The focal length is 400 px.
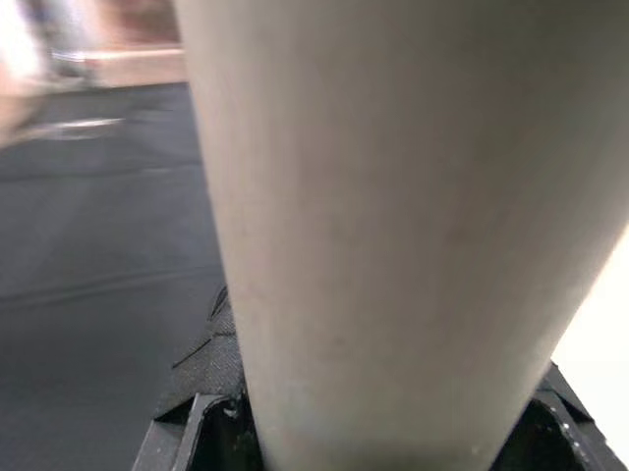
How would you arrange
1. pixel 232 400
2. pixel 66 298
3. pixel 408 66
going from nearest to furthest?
pixel 408 66
pixel 232 400
pixel 66 298

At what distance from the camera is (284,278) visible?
0.050 meters

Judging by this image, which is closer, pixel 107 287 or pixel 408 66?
pixel 408 66

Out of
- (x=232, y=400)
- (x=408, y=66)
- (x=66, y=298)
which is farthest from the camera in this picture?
(x=66, y=298)

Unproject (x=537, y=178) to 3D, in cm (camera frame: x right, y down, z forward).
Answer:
(2.2, -0.5, 3.9)

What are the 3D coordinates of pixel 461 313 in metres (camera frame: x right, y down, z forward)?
(0.018, 0.010, 0.047)

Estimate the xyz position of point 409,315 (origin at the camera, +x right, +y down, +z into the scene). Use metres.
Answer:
(0.011, 0.010, 0.048)

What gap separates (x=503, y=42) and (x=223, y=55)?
0.026 meters

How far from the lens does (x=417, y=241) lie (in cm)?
4.3

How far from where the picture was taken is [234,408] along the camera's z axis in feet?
0.198

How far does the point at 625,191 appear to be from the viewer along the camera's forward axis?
0.138 ft

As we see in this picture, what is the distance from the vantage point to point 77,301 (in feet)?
0.996

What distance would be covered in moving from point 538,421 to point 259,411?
0.145 feet

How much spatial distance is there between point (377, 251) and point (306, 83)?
0.019 meters

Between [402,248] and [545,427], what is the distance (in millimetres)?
44

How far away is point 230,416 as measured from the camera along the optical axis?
0.060 meters

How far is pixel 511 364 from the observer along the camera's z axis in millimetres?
53

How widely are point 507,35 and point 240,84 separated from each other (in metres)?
0.025

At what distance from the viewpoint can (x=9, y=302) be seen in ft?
1.005

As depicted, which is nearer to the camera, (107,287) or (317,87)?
(317,87)

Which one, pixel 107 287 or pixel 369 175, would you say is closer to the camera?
pixel 369 175

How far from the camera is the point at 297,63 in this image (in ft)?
0.123
